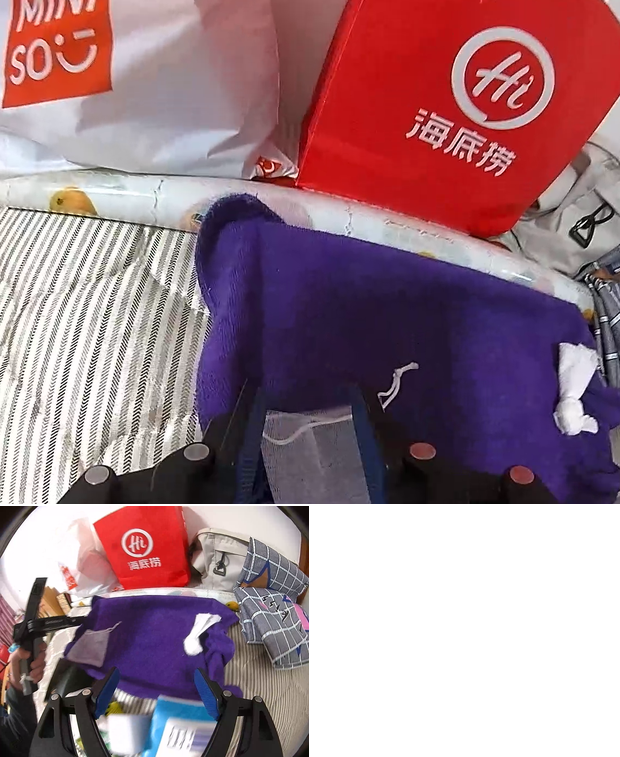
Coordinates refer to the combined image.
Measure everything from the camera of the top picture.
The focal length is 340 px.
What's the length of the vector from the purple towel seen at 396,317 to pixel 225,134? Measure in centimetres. About 16.6 cm.
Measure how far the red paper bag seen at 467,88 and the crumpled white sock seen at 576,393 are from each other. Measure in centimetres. About 26.5 cm.
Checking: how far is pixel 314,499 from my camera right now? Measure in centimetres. About 12.3 cm.
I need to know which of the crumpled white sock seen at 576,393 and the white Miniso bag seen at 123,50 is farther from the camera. The crumpled white sock.
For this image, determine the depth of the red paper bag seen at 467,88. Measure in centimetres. About 19.7 cm.
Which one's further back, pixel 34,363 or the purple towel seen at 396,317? The purple towel seen at 396,317.
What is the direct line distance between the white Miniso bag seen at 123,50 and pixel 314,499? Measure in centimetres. About 23.5 cm.
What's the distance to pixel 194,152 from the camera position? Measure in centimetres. About 20.1 cm.
